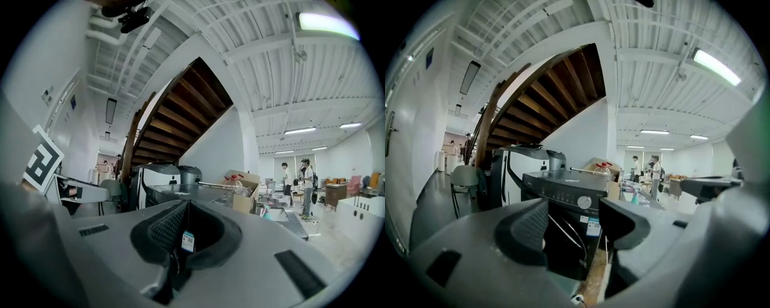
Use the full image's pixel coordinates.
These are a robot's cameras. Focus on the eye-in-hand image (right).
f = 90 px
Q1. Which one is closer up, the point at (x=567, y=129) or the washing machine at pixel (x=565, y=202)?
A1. the washing machine at pixel (x=565, y=202)

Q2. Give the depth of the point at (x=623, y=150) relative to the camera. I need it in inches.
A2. about 218.1 in

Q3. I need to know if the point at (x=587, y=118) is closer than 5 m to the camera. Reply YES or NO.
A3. YES

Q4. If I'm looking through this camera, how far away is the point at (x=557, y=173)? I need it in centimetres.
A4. about 79.0 cm

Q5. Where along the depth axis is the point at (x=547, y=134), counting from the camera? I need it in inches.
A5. about 87.0 in

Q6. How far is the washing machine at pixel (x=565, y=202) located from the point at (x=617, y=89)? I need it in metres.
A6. about 1.964 m

